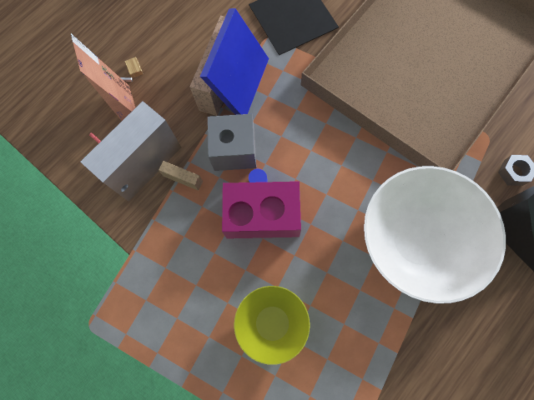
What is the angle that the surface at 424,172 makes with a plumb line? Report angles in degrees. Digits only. 20
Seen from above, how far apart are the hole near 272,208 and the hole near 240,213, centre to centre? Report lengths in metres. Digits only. 0.042
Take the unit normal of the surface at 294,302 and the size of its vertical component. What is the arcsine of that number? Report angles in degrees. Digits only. 30
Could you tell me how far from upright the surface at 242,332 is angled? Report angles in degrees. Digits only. 30
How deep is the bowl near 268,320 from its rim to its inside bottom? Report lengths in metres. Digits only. 0.041
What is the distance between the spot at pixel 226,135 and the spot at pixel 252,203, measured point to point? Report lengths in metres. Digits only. 0.109
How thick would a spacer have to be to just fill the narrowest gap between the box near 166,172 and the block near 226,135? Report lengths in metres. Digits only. 0.023
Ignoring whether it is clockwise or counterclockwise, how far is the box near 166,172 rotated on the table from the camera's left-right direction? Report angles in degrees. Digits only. 23
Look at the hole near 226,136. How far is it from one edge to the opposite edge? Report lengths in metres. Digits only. 0.020
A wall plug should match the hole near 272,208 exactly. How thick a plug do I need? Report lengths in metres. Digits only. 0.033
